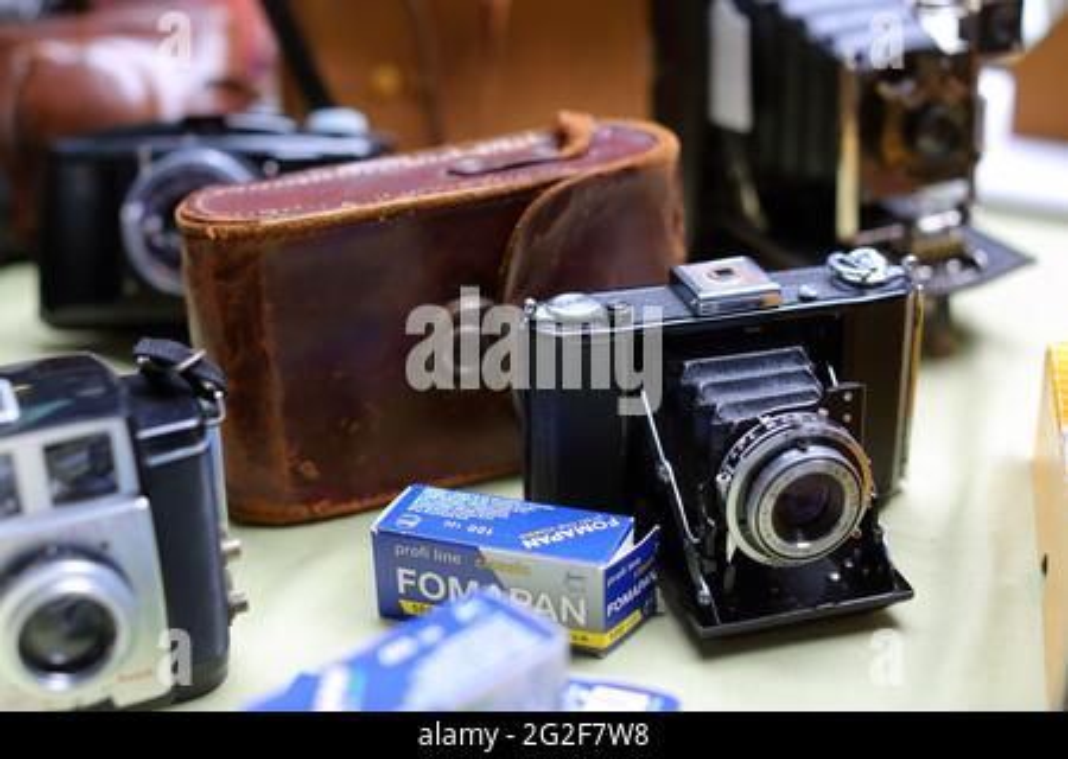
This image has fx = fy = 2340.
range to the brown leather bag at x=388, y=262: 69.7 cm
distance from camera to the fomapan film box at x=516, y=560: 64.2 cm
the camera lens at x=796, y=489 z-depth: 64.7 cm
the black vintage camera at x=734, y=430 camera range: 64.3 cm
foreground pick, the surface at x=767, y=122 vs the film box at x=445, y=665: The film box at x=445, y=665
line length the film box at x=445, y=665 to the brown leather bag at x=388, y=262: 16.5 cm
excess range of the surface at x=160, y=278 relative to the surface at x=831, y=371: 12.5 cm
